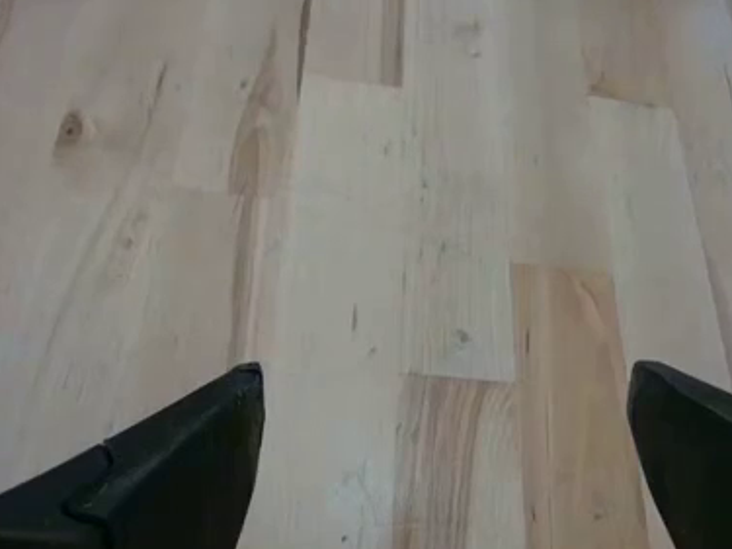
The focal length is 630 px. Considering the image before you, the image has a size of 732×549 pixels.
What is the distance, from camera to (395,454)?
208 millimetres

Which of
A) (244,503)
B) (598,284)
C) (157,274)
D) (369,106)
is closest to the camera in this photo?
(244,503)

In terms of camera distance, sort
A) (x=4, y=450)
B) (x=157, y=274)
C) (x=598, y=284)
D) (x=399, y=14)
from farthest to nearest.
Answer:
(x=399, y=14), (x=598, y=284), (x=157, y=274), (x=4, y=450)

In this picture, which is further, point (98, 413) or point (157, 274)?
point (157, 274)

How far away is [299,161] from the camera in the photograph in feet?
0.828

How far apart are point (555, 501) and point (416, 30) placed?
0.211m

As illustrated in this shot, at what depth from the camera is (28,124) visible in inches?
9.55

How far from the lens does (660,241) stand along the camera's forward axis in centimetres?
26.0

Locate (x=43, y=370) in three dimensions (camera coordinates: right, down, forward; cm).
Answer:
(-10.2, 3.0, 20.4)

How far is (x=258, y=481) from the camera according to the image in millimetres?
199

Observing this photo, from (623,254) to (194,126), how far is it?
0.180m

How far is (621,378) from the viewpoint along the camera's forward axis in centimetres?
23.1

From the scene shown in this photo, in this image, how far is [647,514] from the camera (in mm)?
210

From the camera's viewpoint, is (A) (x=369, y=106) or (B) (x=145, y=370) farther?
(A) (x=369, y=106)

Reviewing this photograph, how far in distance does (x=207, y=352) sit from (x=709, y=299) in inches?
7.77

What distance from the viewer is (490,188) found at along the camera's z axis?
0.260m

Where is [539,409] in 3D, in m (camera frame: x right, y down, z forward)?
(0.062, 0.048, 0.221)

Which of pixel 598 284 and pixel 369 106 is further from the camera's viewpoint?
pixel 369 106

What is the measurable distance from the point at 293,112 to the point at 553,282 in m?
0.125

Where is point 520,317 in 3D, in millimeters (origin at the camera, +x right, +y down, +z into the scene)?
(58, 16, 236)

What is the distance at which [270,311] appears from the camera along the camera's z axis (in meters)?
0.223

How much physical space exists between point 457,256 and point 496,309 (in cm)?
2.5

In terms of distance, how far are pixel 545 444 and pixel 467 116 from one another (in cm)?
14.2
